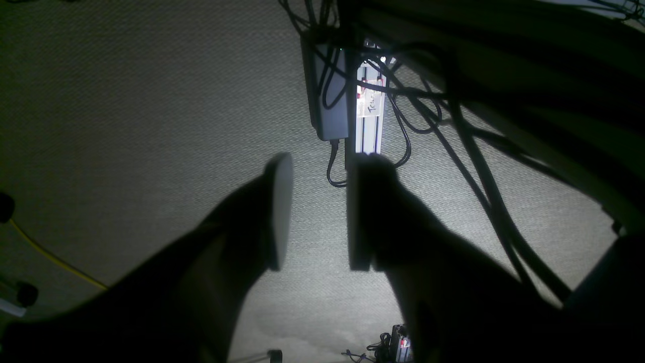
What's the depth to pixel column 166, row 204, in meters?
0.759 m

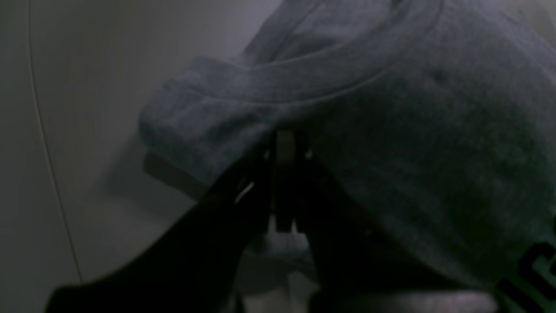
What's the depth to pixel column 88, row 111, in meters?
0.129 m

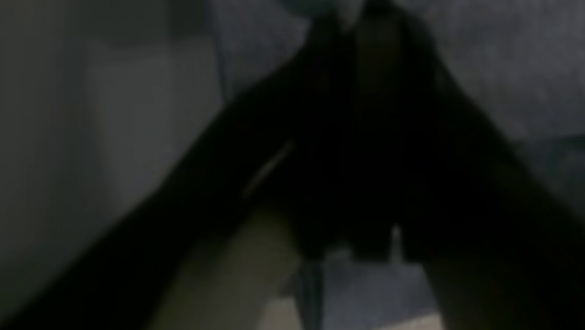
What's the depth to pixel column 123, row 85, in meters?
0.175 m

